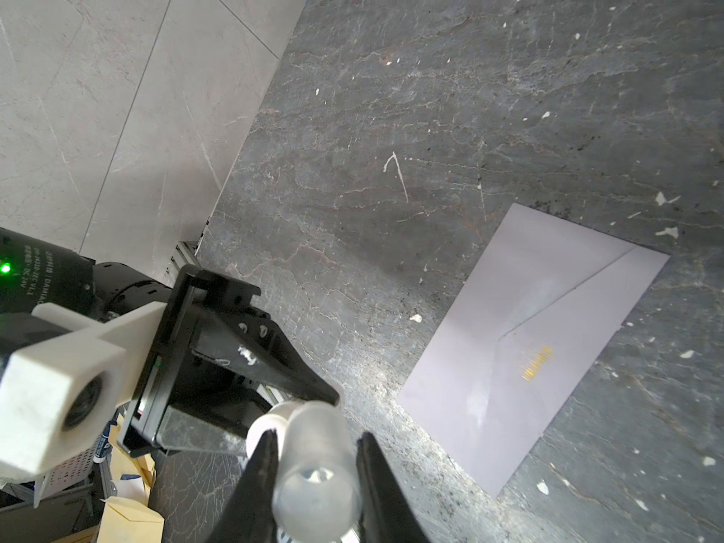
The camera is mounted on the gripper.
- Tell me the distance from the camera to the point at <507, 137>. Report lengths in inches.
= 12.8
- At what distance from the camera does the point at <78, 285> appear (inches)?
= 6.4
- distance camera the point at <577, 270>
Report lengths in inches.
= 10.8
